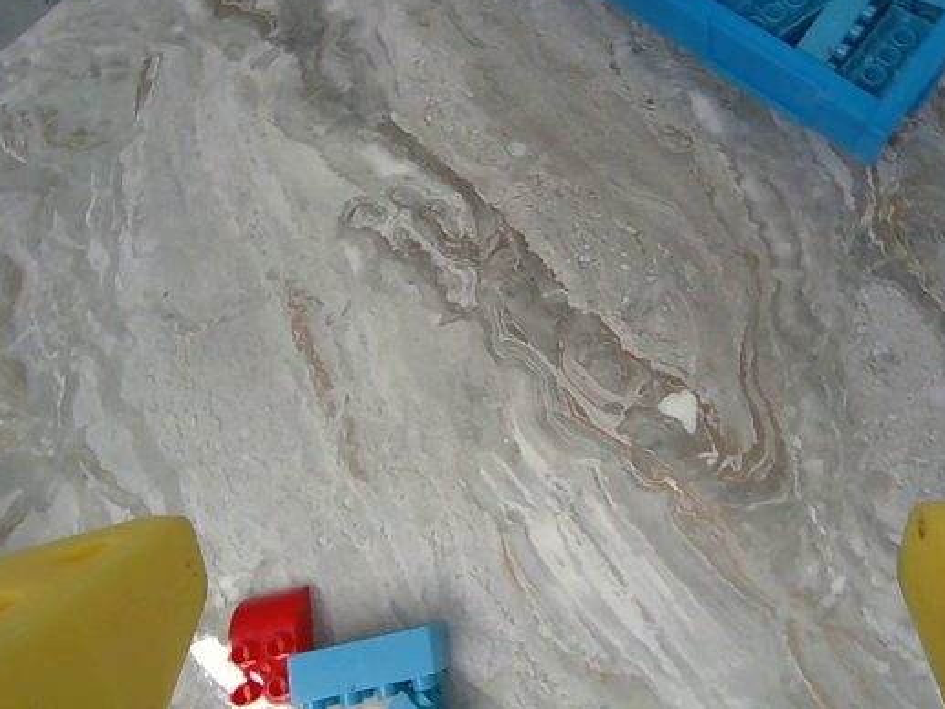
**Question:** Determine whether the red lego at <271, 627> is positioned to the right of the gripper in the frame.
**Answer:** no

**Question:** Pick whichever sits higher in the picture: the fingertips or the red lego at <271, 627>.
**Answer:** the fingertips

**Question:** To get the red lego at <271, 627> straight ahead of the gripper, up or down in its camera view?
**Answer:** down

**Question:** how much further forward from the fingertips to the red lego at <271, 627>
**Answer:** about 153 mm

